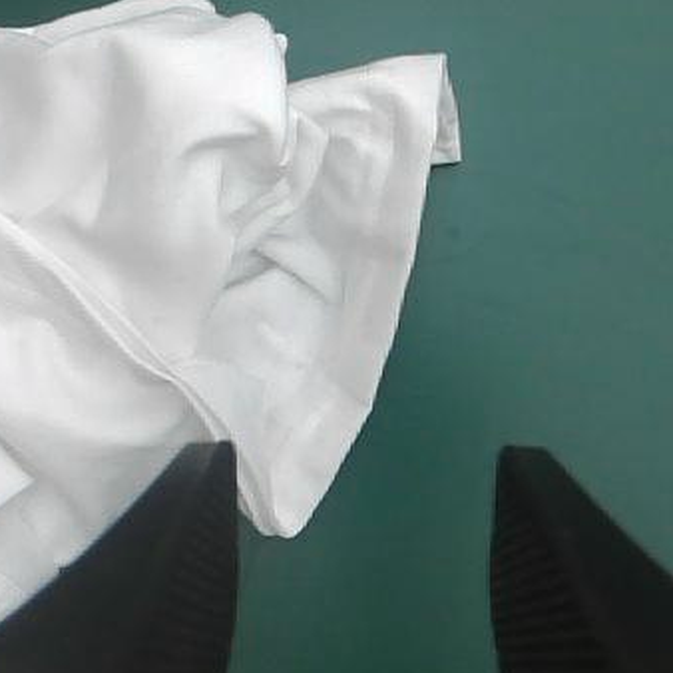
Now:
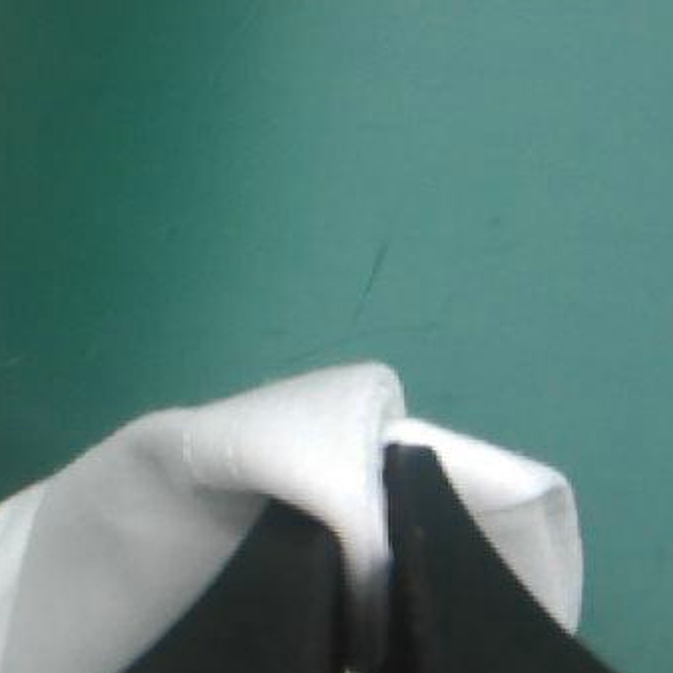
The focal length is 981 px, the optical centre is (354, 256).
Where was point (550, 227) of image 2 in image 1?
[497, 246]
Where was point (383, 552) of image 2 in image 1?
moved
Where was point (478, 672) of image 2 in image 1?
on the gripper
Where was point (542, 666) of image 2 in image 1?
on the gripper
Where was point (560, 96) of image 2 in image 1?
[511, 112]
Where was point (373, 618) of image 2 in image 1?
on the gripper
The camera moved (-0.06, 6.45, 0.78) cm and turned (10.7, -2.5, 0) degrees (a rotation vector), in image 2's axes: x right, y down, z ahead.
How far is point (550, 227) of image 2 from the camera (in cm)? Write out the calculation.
Same point in image 1: (497, 246)
Lens distortion: small
Without the rotation = (497, 246) rotated by (-10.7, 2.5, 0) degrees = (544, 432)
Disparity in y = 432 − 227 = 205 px
Pixels from centre = 432 − 256 = 176 px
Depth = (focal length × move down − pixels from centre × move ahead) ÷ disparity = (981 × 6.45 − 176 × 0.78) ÷ 205 = (6327.45 − 137.28) ÷ 205 = 6190.17 ÷ 205 = 30.2 cm
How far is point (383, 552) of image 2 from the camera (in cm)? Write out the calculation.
Same point in image 1: it moved, so can't triangulate
Depth ≈ 9.9 cm
